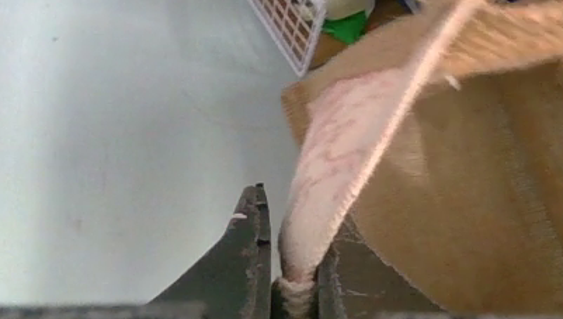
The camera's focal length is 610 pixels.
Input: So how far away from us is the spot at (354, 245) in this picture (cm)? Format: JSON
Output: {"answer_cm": 10.6}
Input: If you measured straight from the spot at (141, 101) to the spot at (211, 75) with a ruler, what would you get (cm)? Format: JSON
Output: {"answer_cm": 5.0}
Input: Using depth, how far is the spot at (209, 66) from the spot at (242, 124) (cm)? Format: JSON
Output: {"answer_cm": 4.8}
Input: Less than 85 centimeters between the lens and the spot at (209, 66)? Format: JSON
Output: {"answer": true}
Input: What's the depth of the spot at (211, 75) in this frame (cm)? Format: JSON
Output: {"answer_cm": 40.8}
